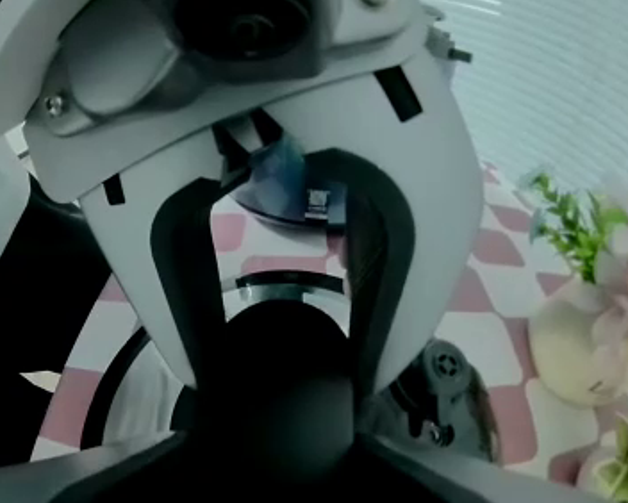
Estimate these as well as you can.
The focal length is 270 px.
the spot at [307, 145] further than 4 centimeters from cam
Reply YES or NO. YES.
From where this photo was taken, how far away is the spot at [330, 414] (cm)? 7.8 centimeters.
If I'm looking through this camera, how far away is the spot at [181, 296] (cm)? 9.5 centimeters.
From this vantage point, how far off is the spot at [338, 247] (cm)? 28.7 centimeters.
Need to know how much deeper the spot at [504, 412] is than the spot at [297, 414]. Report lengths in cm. 9.6 centimeters.
